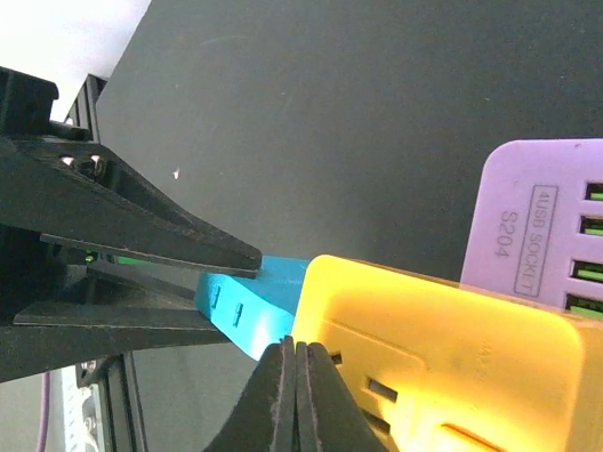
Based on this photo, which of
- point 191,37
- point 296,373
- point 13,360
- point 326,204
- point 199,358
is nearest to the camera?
point 296,373

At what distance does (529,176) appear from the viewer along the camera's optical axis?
13.4 centimetres

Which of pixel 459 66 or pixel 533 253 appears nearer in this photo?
pixel 533 253

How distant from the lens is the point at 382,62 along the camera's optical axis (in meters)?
0.225

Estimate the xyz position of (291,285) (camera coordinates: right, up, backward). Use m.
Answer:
(-0.003, -0.018, -0.135)

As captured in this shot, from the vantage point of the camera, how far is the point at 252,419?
0.213 feet

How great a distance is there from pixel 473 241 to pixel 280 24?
21.9 cm

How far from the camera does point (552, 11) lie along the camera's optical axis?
0.559 feet

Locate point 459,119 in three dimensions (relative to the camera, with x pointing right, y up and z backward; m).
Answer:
(0.067, 0.045, -0.189)

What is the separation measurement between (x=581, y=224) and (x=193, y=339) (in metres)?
0.114

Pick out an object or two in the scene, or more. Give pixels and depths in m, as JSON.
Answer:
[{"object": "yellow cube", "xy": [471, 357], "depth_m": 0.076}]

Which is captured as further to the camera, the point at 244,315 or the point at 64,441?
the point at 64,441

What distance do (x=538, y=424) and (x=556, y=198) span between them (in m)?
0.080

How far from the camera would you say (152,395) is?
316 mm

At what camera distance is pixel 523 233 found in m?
0.132

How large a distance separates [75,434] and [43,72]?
457mm

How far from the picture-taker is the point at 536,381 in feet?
0.228

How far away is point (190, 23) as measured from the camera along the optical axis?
0.396 m
